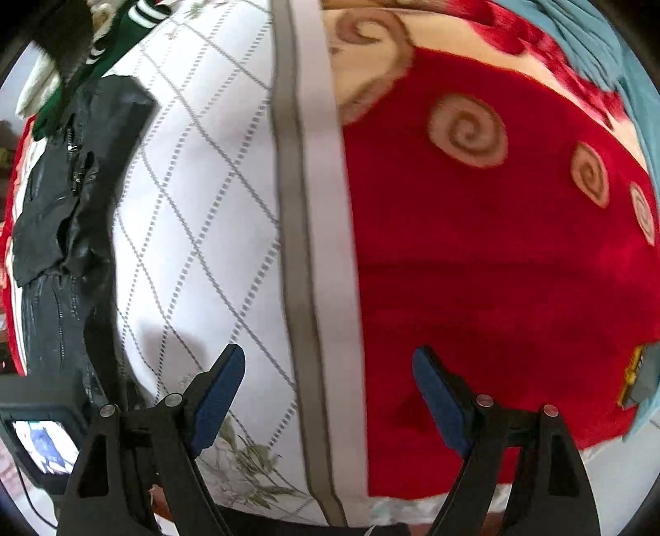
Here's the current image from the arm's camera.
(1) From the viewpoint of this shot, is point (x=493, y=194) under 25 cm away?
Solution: Yes
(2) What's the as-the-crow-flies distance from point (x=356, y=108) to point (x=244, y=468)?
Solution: Roughly 33.6 cm
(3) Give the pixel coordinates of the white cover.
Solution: (x=198, y=215)
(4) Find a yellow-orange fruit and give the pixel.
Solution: I can't tell, because I don't see any yellow-orange fruit.
